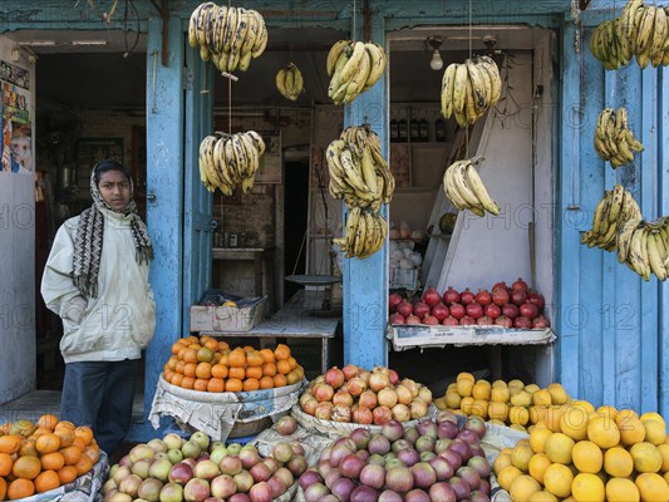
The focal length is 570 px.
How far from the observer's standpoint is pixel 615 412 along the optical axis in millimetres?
2665

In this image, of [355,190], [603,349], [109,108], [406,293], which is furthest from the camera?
[109,108]

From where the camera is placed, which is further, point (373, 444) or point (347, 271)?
point (347, 271)

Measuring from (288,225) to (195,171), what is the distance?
4476 millimetres

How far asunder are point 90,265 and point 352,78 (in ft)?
6.31

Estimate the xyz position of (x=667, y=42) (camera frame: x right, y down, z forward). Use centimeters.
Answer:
(185, -116, 319)

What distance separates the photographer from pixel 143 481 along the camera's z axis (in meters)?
2.52

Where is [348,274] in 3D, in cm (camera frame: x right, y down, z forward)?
(9, 16, 393)

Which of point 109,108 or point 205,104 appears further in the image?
point 109,108

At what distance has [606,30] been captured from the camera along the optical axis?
3.49 m

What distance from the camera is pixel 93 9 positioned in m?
3.92

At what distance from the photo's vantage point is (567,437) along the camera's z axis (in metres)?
2.43

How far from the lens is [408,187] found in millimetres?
6843

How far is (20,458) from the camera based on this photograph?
98.9 inches

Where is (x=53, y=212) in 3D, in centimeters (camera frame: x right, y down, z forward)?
(-331, -45, 676)

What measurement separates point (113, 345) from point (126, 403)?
491 millimetres

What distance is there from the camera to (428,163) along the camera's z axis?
693 cm

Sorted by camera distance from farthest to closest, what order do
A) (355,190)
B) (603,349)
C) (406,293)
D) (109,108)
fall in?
(109,108) → (406,293) → (603,349) → (355,190)

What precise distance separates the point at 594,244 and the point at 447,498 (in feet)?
6.87

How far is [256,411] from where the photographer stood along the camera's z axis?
341cm

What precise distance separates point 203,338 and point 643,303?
2917 mm

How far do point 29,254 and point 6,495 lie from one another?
2439 mm

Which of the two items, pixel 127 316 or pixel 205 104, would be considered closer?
pixel 127 316
